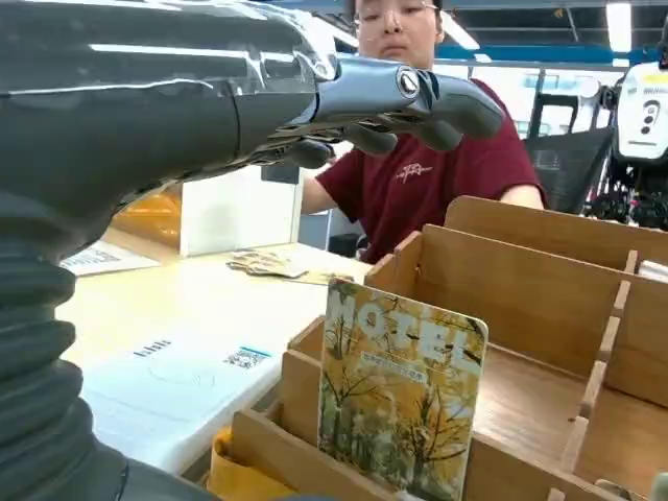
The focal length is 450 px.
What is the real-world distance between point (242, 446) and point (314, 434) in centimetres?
2.3

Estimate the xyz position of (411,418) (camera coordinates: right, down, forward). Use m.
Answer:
(0.022, 0.047, 0.124)

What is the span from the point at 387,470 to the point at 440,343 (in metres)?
0.045

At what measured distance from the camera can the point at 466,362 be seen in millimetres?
114

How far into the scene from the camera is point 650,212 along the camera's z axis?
139.8 cm

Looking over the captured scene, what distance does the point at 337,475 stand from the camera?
0.401ft

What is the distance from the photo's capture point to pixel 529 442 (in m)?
0.145

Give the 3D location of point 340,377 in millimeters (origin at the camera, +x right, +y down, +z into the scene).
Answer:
(2, 39, 137)

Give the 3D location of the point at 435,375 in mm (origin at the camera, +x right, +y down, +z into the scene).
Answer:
(28, 34, 118)

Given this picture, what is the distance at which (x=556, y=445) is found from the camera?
14.3 cm

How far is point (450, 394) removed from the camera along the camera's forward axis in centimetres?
11.7

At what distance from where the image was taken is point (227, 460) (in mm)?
144

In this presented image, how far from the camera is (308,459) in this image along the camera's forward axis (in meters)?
0.128

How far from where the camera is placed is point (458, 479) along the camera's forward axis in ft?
0.387
